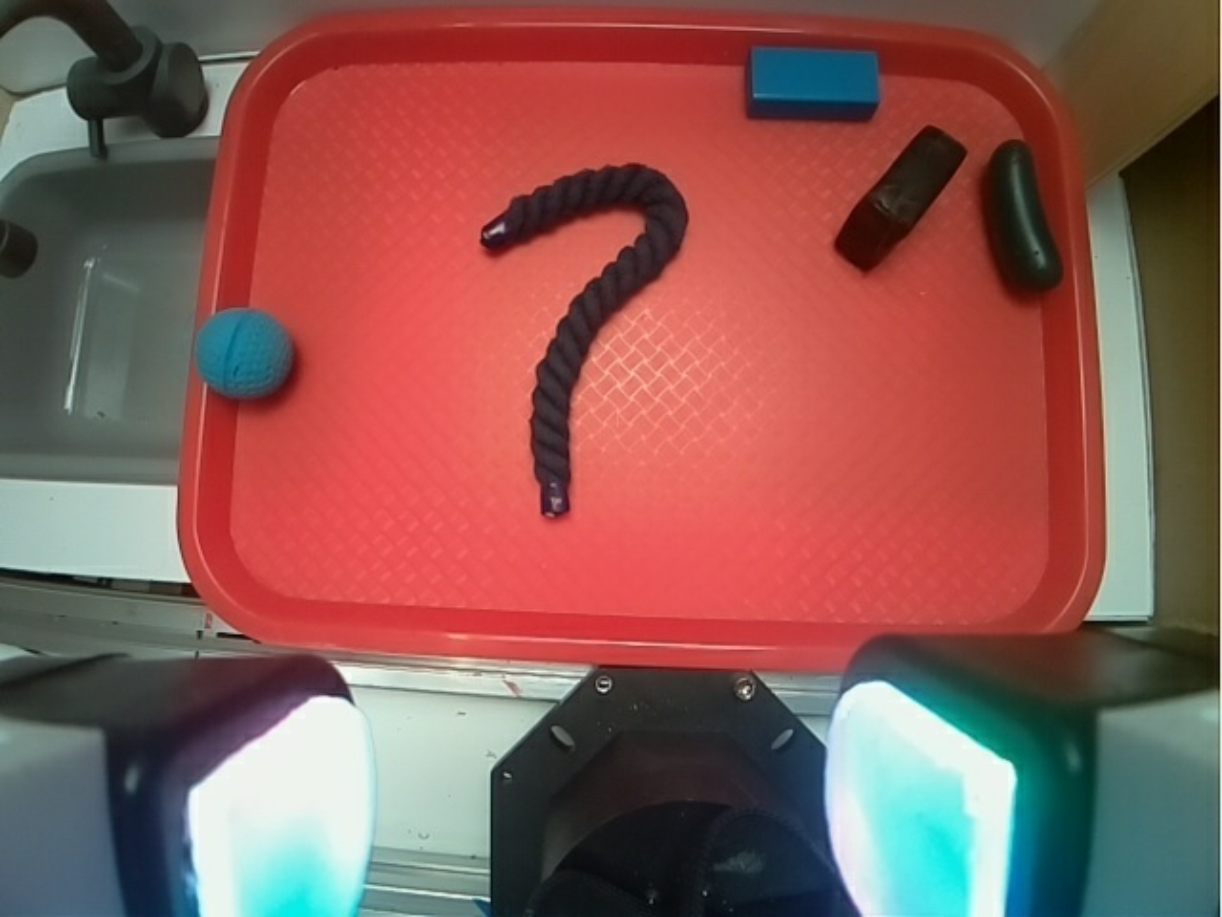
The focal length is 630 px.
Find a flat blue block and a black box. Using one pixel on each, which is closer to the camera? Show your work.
Flat blue block: at (812, 85), depth: about 28.7 cm
Black box: at (902, 197), depth: about 25.0 cm
Depths: 25.0 < 28.7
Answer: black box
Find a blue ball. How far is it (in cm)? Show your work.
Pixel: (247, 356)
Edges: (197, 354), (294, 354)
Size in pixels = 294 - 197 = 97 px
Real size: about 4.0 cm
Distance = focal length * real size / size in pixels = 630 * 4.0 / 97 = 26.0 cm
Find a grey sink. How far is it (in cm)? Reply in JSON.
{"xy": [98, 362], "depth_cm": 30.7}
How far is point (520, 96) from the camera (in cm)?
30.5
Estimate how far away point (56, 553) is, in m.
0.30
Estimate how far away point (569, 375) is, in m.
0.28
